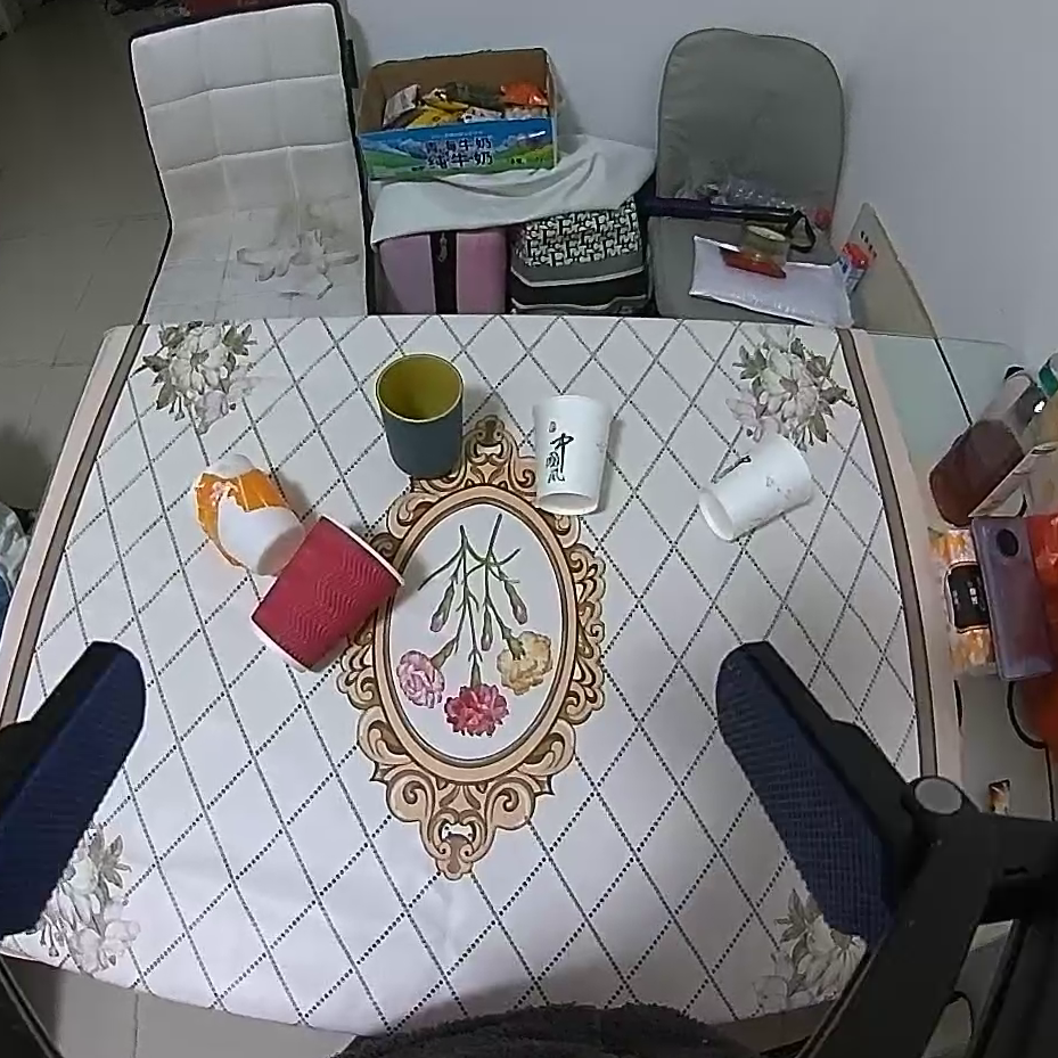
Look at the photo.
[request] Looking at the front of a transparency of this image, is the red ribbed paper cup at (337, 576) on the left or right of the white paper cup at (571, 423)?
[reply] left
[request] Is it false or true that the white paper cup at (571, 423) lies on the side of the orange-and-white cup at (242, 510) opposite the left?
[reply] true
